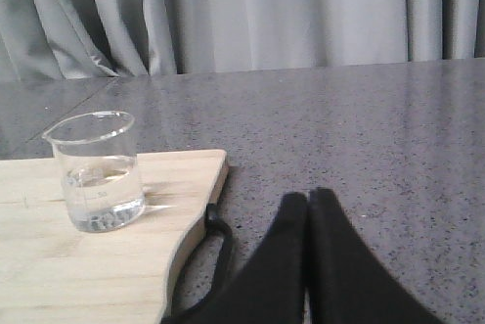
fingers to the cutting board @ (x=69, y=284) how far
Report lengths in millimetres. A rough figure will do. 188
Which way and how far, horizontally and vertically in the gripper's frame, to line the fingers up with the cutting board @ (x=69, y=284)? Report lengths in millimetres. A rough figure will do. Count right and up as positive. [-122, -104]
